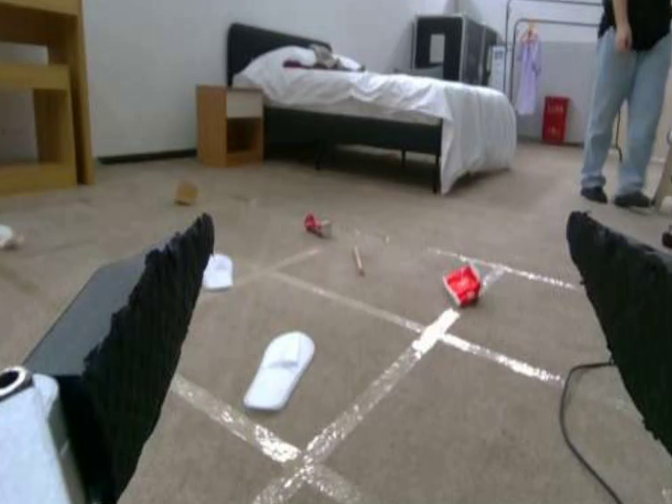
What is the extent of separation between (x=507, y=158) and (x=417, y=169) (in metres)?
0.886

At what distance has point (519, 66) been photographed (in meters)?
4.949

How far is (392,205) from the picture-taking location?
2.426 metres

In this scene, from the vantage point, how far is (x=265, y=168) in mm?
3286

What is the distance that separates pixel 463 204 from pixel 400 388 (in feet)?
5.914

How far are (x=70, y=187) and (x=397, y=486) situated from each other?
2381mm

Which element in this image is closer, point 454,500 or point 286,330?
point 454,500

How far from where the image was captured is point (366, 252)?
1.706m

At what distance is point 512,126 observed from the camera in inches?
149.98

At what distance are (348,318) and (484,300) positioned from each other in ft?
1.477

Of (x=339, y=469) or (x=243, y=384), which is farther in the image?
(x=243, y=384)

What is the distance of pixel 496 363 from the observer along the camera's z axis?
103.9 cm

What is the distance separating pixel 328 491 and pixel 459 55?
19.377 ft

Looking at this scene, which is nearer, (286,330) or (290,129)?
(286,330)

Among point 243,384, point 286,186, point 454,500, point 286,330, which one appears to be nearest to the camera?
point 454,500

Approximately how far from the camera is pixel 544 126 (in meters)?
6.418

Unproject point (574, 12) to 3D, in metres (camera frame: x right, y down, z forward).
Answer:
(3.540, -2.665, 6.181)

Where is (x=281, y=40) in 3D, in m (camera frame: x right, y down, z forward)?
(-0.515, -1.516, 4.149)

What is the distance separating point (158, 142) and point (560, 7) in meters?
5.956

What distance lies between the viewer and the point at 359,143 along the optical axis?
3.119 metres

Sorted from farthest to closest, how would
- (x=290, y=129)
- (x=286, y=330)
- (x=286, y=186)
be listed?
1. (x=290, y=129)
2. (x=286, y=186)
3. (x=286, y=330)

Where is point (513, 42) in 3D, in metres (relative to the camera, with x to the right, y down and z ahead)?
(2.130, -1.879, 5.048)

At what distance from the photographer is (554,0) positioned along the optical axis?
20.632 ft
